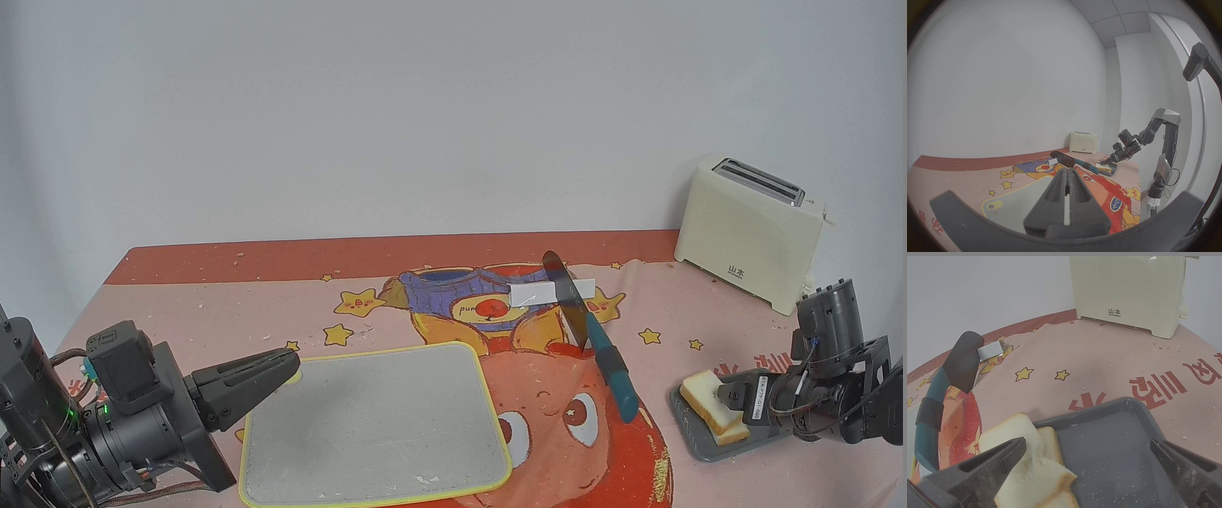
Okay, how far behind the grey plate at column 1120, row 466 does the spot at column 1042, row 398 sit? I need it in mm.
73 mm
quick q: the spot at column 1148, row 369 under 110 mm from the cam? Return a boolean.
false
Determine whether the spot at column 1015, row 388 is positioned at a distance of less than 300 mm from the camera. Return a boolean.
true
